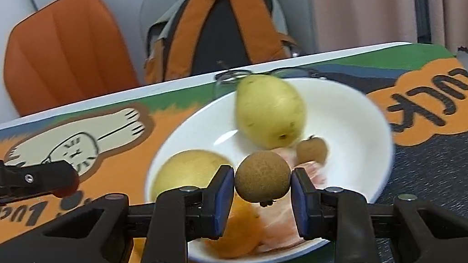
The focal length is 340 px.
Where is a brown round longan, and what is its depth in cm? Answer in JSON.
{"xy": [263, 176], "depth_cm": 13.6}
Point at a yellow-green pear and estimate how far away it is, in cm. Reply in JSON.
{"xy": [271, 110], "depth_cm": 28.7}
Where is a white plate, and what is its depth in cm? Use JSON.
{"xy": [361, 120], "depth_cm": 27.8}
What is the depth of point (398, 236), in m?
0.08
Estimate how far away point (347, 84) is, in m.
0.38
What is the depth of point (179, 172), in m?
0.23
